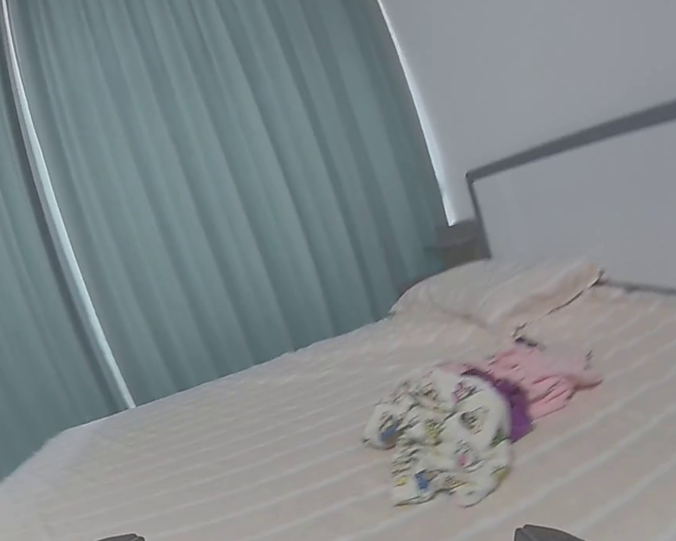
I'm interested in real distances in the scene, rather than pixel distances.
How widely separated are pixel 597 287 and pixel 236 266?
1445 mm

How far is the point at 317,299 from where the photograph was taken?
1921 millimetres

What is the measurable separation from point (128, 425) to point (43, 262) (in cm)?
98.0

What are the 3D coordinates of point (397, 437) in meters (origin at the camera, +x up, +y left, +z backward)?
(-0.281, -0.105, -0.648)

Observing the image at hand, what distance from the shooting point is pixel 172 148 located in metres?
1.765

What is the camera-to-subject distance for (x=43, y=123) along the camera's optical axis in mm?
1633

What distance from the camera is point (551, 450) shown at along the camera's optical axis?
51.0cm

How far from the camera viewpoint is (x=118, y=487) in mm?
784

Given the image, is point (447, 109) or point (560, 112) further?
point (447, 109)

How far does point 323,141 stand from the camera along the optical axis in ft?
6.259

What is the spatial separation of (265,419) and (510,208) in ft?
3.809

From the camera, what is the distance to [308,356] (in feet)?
4.673

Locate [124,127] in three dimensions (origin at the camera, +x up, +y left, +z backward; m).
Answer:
(0.689, 0.973, -1.716)

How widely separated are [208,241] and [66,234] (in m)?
0.686

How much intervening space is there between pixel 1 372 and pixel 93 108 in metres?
1.376

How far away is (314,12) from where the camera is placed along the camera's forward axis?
187.1 cm

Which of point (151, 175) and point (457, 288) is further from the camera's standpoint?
point (151, 175)

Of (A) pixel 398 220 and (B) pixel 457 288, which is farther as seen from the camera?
(A) pixel 398 220

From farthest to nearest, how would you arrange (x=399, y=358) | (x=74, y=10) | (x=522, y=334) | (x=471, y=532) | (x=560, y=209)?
(x=74, y=10) > (x=560, y=209) > (x=399, y=358) > (x=522, y=334) > (x=471, y=532)

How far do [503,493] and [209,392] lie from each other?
114.6 cm

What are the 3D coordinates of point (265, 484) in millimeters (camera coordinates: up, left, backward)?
(-382, 131, -656)

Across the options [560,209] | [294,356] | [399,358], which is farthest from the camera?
[294,356]

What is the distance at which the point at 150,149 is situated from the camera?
1744mm
